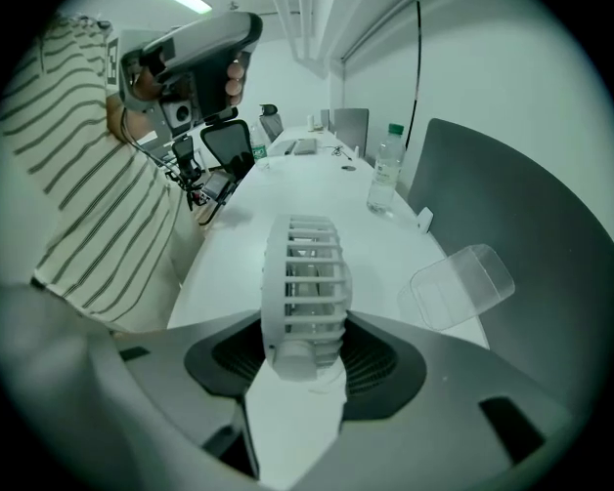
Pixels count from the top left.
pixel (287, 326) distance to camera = 7 cm
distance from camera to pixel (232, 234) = 37 cm
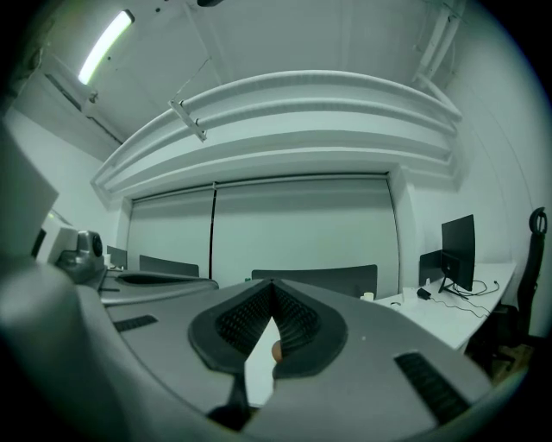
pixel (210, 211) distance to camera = 123 cm
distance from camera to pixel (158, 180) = 121 cm
